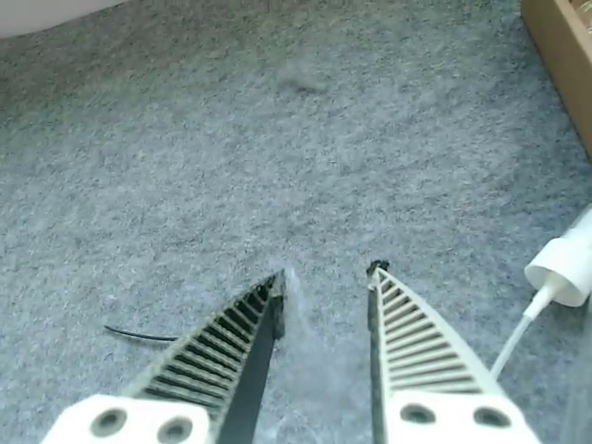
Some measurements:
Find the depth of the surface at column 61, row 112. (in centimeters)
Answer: Roughly 36.7cm.
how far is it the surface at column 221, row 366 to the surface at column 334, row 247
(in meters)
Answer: ~0.129m
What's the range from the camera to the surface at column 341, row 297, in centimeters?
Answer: The surface at column 341, row 297 sits about 20.4cm away.
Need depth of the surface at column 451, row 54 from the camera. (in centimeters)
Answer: Looks like 25.4cm.
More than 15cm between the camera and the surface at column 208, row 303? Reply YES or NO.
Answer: YES
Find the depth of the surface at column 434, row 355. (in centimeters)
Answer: It's about 9.1cm away.
